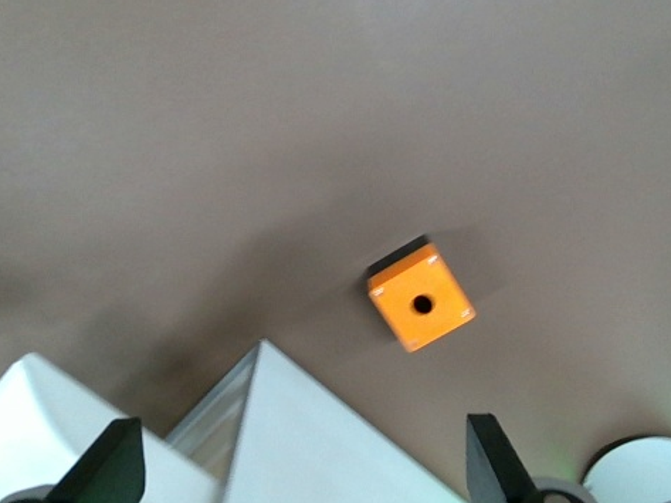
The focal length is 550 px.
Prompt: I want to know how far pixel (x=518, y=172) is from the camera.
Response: 54.4 cm.

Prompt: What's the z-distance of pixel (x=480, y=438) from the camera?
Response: 13.6 cm.

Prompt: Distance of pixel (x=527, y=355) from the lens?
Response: 61.6 cm.

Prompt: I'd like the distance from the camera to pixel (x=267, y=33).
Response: 50.3 cm.

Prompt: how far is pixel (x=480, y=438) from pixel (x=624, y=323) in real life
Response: 54.4 cm.

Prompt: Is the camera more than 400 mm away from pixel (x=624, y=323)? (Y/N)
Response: Y.

